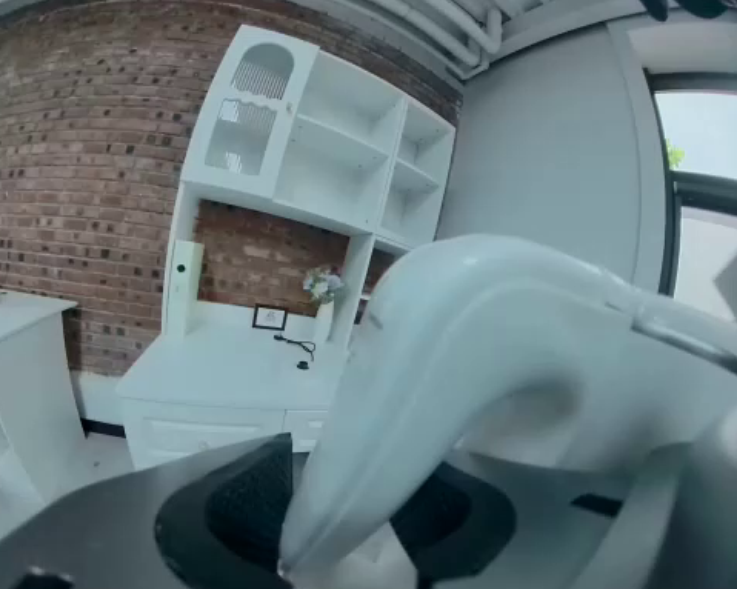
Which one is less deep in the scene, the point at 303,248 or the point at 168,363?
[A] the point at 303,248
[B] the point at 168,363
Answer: [B] the point at 168,363
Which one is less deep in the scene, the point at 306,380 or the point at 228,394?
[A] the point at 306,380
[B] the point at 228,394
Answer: [B] the point at 228,394
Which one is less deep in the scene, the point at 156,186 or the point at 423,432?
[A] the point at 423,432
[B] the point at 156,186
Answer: [A] the point at 423,432
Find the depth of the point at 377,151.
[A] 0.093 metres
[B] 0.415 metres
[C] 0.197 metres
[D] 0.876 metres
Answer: [D] 0.876 metres
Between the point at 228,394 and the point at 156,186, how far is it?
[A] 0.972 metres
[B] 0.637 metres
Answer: [A] 0.972 metres
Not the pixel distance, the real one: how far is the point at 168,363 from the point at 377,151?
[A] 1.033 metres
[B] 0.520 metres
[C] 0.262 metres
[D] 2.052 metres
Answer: [A] 1.033 metres
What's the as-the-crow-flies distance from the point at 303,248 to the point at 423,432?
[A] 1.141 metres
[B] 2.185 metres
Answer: [A] 1.141 metres
